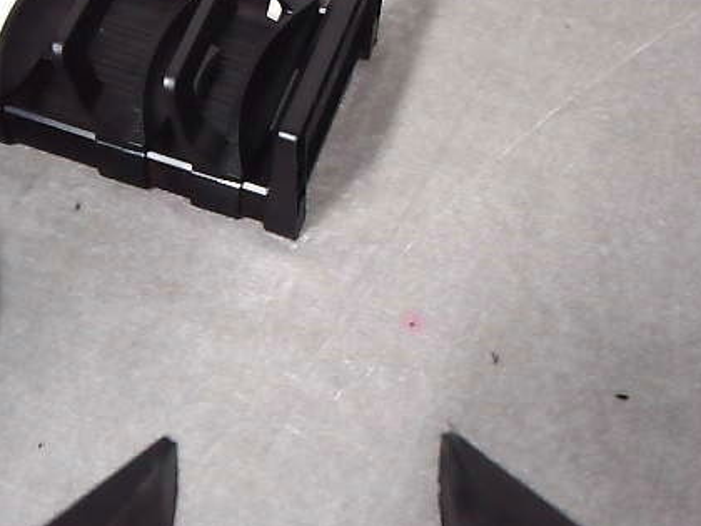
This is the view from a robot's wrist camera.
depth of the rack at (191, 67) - 280 millimeters
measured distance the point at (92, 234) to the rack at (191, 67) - 98 millimeters
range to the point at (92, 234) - 334 millimeters
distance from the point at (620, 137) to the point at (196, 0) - 210 millimeters
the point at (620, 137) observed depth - 374 millimeters
